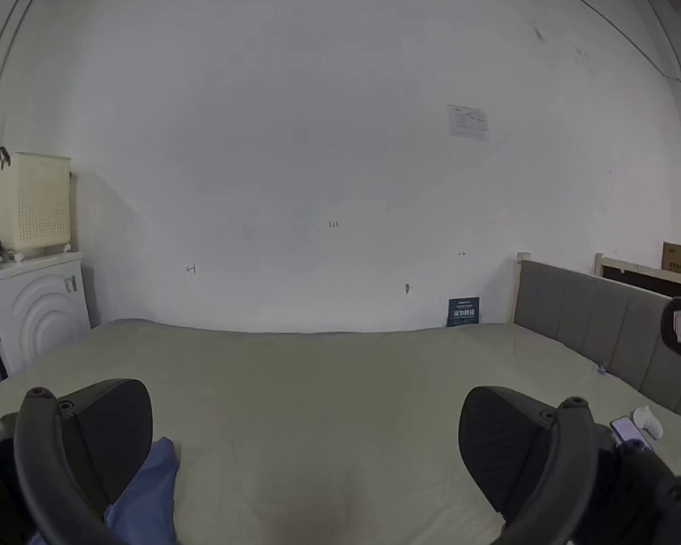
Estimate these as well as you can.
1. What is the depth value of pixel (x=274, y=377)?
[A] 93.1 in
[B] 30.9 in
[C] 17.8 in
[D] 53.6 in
[B]
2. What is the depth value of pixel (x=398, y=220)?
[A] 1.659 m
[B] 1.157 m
[B]
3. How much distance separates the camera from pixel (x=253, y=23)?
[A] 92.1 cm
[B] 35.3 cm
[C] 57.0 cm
[A]
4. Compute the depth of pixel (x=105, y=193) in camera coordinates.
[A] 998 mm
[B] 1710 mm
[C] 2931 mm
[A]
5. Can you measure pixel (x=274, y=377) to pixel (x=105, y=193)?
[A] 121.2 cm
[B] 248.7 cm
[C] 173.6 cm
[A]
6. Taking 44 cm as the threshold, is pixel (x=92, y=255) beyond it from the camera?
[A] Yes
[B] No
[A]
